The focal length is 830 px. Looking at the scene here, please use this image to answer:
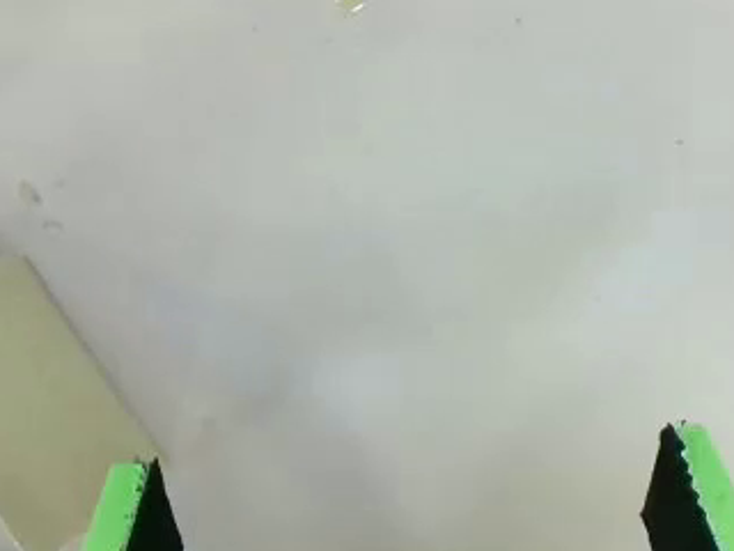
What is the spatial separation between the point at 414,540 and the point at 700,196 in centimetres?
14.1

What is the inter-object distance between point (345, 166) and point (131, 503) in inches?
6.10

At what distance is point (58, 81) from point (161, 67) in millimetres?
37

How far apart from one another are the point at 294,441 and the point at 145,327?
5.8 centimetres

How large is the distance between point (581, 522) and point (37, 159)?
209mm

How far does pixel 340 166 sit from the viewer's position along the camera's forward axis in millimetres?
257

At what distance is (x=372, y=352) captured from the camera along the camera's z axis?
9.83 inches

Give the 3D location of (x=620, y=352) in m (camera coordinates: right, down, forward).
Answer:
(0.078, 0.024, 0.248)

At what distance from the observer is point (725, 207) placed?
25.4 centimetres

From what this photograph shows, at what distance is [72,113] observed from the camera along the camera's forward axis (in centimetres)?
26.1

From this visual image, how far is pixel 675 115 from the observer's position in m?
0.258

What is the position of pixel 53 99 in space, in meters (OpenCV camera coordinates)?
(-0.105, -0.059, 0.261)

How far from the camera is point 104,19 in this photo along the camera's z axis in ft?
0.869

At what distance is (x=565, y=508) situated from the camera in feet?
0.796

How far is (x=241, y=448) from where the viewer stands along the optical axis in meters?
0.246

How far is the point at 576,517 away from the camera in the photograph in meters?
0.242

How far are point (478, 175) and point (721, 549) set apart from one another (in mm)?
168

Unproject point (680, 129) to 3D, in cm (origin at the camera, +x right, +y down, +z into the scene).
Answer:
(10.3, -4.7, 25.7)
